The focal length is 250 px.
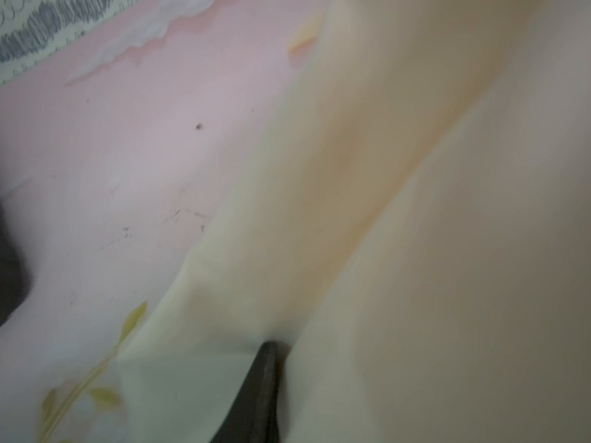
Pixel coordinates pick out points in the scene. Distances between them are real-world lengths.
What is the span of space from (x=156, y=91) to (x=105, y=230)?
0.14 metres

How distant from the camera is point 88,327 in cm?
19.6

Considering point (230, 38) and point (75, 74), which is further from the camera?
point (75, 74)

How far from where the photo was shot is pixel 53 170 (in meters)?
0.25

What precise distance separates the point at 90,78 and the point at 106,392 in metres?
0.30

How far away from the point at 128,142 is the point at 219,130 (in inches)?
3.65

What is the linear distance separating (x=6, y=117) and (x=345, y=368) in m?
0.43

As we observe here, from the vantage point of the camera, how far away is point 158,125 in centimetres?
24.4

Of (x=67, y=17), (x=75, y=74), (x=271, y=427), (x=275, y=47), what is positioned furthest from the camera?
(x=67, y=17)

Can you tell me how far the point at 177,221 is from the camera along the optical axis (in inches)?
8.29

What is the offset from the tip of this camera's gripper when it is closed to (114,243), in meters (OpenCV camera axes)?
(-0.155, -0.031, 0.117)

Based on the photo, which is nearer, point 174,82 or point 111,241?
point 111,241

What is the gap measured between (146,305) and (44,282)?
0.10 meters

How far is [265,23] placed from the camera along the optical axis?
0.865 ft

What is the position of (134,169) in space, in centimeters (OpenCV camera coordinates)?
(-15.0, -4.6, 23.3)

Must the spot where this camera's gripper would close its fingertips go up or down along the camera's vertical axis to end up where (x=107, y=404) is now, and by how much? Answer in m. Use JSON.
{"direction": "down", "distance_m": 0.071}

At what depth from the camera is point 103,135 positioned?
0.25 metres

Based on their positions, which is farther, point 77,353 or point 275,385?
point 77,353

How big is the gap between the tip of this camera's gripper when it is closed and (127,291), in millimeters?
169

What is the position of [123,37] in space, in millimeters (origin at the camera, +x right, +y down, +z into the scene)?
(-204, -205, 292)

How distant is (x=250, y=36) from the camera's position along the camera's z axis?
0.855 ft

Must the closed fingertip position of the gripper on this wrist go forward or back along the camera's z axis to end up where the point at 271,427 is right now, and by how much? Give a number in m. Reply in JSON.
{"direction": "back", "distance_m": 0.022}

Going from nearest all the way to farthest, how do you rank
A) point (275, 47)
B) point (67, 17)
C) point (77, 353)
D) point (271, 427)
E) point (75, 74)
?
1. point (271, 427)
2. point (77, 353)
3. point (275, 47)
4. point (75, 74)
5. point (67, 17)

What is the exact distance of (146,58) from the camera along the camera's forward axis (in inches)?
10.81

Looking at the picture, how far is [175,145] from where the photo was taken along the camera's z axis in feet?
0.77

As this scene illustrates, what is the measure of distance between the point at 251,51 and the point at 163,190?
0.16 metres

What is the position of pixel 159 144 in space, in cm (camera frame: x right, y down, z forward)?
(-12.9, -6.9, 23.7)
